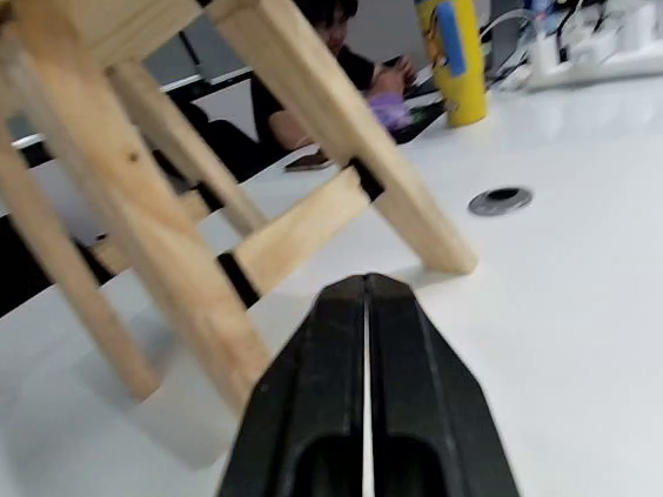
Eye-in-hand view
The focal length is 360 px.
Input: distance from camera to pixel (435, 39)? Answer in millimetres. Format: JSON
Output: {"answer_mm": 556}
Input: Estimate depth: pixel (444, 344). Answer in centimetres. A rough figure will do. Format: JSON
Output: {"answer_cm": 7}
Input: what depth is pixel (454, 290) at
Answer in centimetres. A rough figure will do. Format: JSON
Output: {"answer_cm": 25}
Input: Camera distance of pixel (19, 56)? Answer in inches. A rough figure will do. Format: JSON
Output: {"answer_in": 5}
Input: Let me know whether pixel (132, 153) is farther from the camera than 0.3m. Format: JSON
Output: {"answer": false}
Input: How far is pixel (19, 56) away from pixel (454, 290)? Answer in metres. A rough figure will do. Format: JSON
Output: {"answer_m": 0.25}
